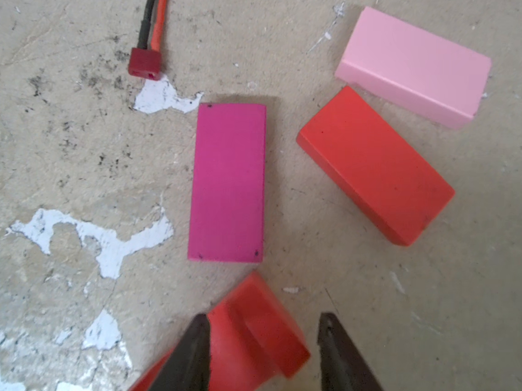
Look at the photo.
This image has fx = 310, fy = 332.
Does the red block at pixel (x=381, y=173) have a width above 1 cm?
a) Yes b) No
a
For the red block at pixel (x=381, y=173), the stationary target, which direction must the magenta bar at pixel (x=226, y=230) be moved horizontally in the image?
a) right b) left
a
In the robot's view, is the magenta bar narrower than 4 cm?
a) No b) Yes
b
